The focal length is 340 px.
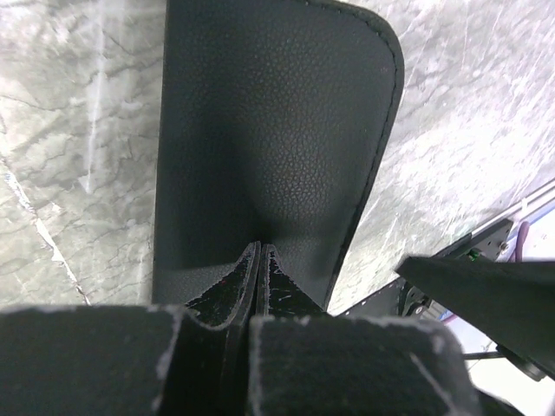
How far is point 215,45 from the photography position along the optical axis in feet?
0.38

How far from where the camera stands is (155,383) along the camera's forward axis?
31mm

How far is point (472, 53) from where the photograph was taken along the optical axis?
23.9 centimetres

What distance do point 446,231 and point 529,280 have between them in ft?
0.84

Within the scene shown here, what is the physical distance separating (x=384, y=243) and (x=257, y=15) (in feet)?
0.76

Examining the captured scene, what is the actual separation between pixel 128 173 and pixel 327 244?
0.317ft

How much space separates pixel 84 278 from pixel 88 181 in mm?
51

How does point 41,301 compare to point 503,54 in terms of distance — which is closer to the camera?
point 41,301

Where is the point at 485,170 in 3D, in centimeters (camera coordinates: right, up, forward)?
(21.1, 4.0, 34.0)

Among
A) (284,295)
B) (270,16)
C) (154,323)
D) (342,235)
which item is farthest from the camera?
(342,235)

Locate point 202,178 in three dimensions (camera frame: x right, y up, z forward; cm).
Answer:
(-3.0, 1.3, 13.9)

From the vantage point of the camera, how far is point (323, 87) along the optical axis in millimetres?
128

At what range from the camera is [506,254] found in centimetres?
49.5

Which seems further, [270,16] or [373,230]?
[373,230]

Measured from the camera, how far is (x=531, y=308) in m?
0.12

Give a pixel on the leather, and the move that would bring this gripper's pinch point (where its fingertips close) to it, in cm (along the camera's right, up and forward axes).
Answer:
(277, 131), offset (0.7, 4.9, -1.6)

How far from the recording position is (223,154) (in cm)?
13.5

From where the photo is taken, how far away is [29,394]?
0.095 ft
